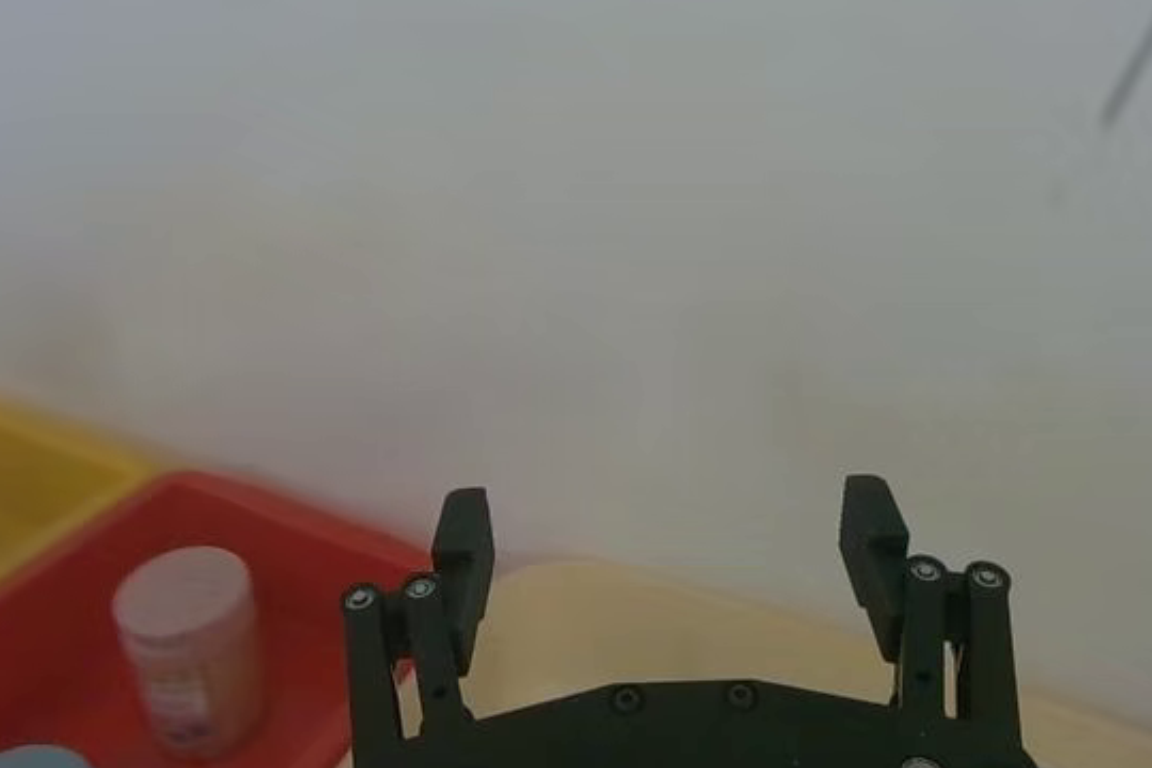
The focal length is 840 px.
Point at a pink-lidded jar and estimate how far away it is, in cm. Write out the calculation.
Location: (186, 604)
Edges: (175, 551), (205, 758)
Size in pixels = √((205 - 175)² + (758 - 551)²) = 209 px
Physical size ≈ 8.9 cm
Depth = focal length × physical size / size in pixels = 840 × 8.9 / 209 = 35.8 cm
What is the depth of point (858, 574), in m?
0.162
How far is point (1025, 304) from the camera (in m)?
0.276
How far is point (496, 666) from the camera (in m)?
0.378
